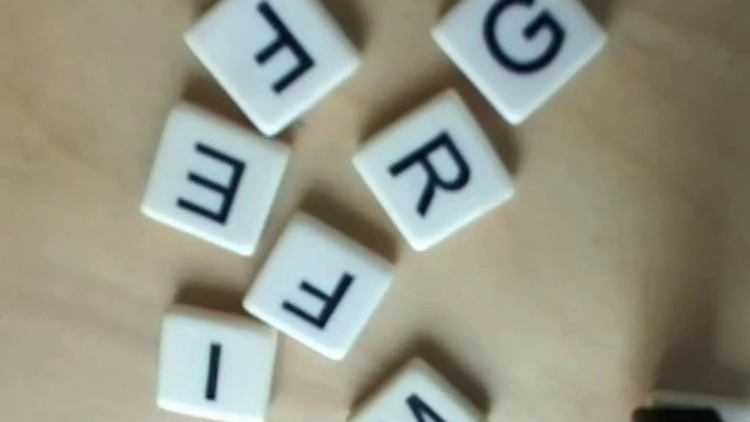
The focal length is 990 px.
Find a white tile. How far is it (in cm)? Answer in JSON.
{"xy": [265, 39], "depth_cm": 14.2}
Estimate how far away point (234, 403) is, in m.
0.17
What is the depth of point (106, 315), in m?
0.17
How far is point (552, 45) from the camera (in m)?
0.14
